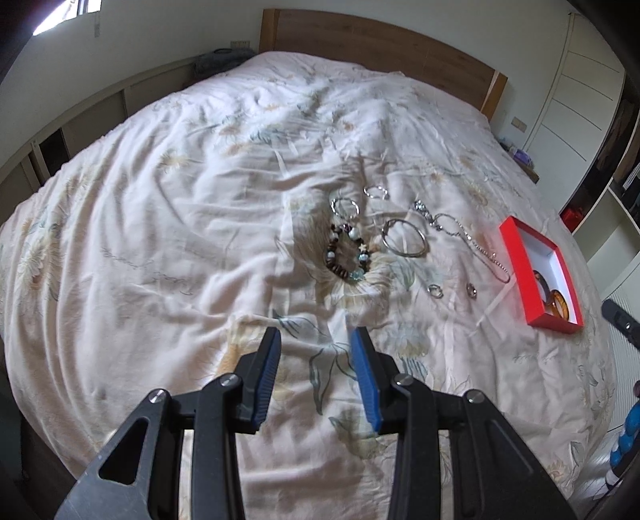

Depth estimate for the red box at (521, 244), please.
Around 30.5 cm
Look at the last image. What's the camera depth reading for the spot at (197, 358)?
Around 18.2 cm
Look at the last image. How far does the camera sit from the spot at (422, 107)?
Around 90.6 cm
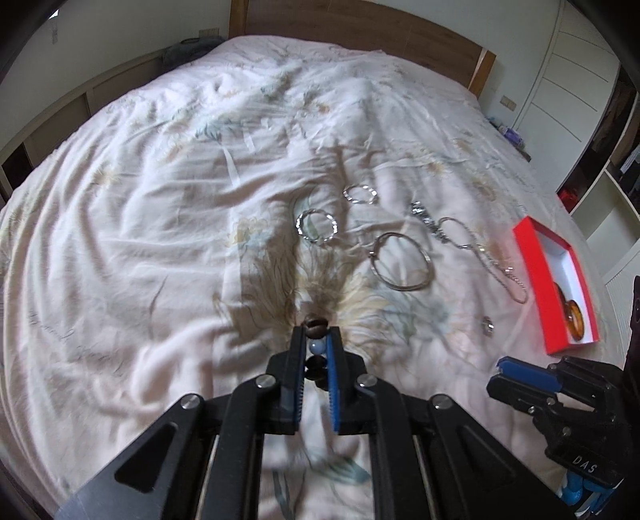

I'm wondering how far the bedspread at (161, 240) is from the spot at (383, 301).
Around 20.8 cm
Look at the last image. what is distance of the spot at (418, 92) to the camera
Around 77.5 cm
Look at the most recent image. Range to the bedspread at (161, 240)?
Around 18.9 cm
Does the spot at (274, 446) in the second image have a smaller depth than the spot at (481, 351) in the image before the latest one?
Yes
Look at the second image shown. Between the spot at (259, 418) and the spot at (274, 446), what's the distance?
Around 8.2 cm
